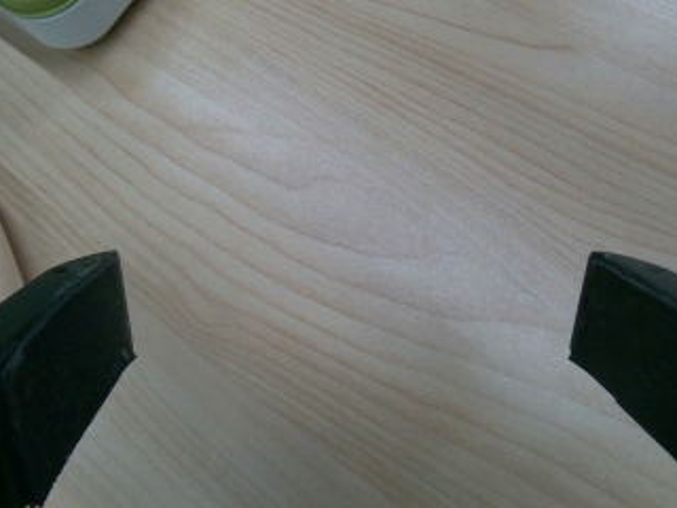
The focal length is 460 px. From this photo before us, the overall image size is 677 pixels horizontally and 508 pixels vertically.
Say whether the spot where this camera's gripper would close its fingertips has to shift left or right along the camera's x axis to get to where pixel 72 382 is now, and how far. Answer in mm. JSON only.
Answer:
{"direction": "left", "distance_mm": 46}

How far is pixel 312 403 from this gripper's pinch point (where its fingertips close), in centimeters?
6.8

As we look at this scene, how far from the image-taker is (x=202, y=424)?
16.4 cm

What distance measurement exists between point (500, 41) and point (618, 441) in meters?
0.151

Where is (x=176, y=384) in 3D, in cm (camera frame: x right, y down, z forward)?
(-6.0, 4.8, 16.8)

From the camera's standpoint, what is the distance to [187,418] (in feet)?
0.543

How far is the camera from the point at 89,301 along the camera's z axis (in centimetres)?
7.5

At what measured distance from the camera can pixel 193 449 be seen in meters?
0.163

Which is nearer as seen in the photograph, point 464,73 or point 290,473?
point 290,473

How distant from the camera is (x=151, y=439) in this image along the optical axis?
0.165m

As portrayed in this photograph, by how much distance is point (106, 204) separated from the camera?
0.186 metres

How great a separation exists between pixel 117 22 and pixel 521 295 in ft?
0.680

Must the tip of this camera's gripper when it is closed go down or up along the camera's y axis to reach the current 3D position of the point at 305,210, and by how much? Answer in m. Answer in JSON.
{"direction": "up", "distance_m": 0.025}

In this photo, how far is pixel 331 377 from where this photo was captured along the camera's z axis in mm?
163

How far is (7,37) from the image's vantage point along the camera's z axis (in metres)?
0.208

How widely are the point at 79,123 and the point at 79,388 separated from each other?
0.165 m

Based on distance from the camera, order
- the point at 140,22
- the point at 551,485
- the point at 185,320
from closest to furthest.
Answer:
1. the point at 551,485
2. the point at 185,320
3. the point at 140,22

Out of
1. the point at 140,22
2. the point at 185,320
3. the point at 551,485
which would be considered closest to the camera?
the point at 551,485

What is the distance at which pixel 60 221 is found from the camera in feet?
0.613

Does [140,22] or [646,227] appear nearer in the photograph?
[646,227]

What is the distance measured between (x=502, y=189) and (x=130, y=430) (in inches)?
6.46

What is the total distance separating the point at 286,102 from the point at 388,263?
0.078 meters

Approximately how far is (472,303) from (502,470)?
0.055m

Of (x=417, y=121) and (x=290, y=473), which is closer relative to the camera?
(x=290, y=473)

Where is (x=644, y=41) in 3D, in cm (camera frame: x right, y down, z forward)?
(11.6, -8.1, 17.7)

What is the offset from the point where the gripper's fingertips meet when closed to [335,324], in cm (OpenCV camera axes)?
(-0.7, 1.7, 5.4)

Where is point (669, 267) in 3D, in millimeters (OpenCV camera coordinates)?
(113, 5, 160)
